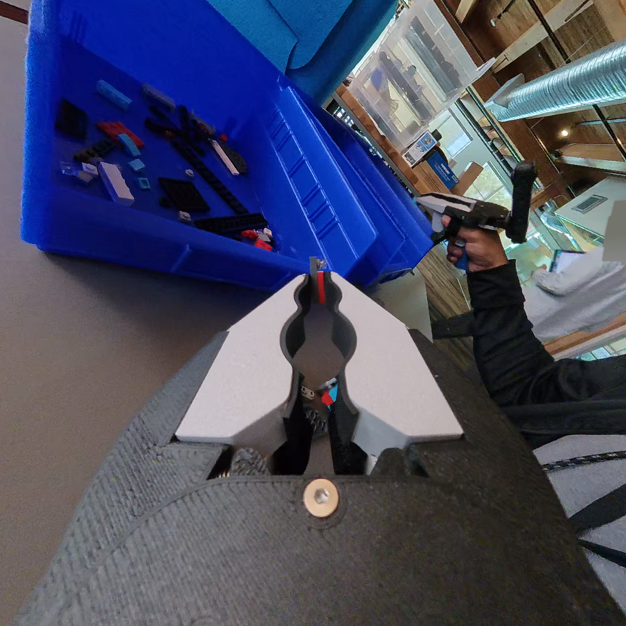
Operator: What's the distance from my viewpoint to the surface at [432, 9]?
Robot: 116.6 cm
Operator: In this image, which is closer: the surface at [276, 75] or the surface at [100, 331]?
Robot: the surface at [100, 331]
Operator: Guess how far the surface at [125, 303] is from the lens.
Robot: 16.9 cm
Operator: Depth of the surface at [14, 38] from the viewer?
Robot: 21.8 cm
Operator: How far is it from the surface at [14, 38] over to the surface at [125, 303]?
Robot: 24.0 cm
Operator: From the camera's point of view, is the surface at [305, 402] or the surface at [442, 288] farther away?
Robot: the surface at [442, 288]
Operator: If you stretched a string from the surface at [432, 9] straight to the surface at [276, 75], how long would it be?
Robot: 140.6 cm
